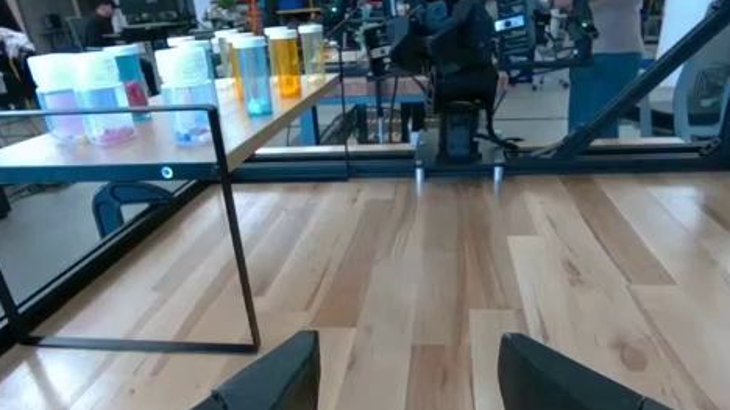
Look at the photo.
[request] How should the jaws travel relative to themselves to get to the bottle at x=52, y=70? Round it. Tell me briefly.
[reply] Go 24 cm to the left, 7 cm up and 28 cm forward.
